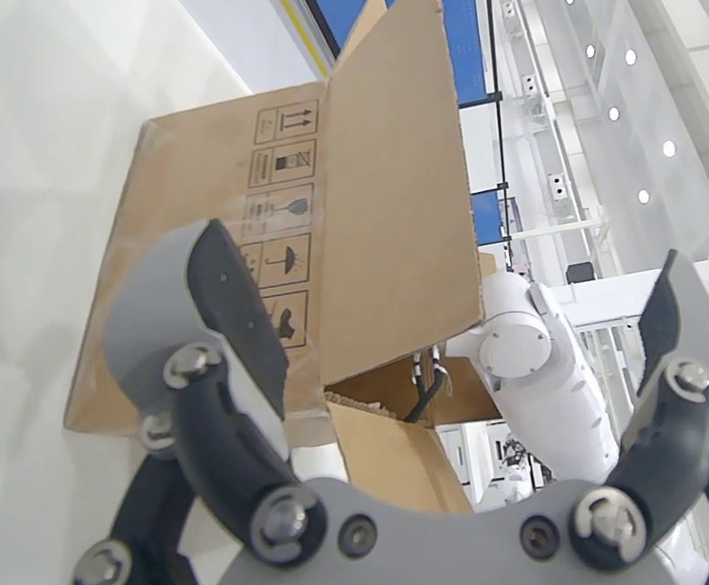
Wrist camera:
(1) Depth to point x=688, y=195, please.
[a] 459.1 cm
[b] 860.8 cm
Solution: a
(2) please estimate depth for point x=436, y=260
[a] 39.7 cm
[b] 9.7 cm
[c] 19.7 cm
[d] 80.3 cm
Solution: c
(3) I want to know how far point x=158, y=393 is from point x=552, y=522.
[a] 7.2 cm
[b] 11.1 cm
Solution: a
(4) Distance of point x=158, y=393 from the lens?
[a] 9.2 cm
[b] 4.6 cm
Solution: a
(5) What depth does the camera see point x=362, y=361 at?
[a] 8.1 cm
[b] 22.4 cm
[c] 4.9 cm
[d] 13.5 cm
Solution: b
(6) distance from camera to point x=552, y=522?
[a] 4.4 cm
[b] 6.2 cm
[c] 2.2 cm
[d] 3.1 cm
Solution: b
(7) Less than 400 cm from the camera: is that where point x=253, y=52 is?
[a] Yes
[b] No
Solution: a
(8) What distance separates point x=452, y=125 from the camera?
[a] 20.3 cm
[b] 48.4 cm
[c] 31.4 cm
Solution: a
